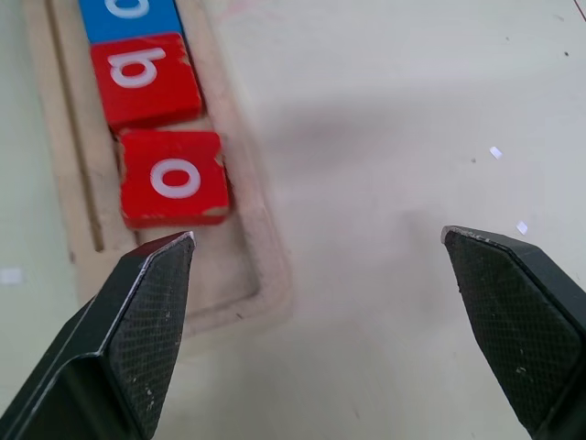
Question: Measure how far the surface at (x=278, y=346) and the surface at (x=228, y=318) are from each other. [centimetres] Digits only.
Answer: 1.6

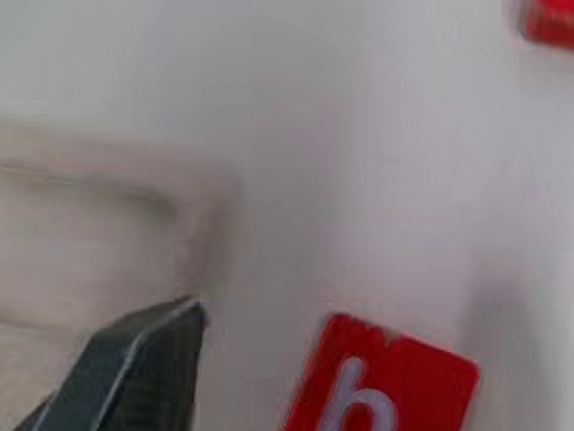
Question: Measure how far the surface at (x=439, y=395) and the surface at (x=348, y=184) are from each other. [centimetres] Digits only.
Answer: 4.6

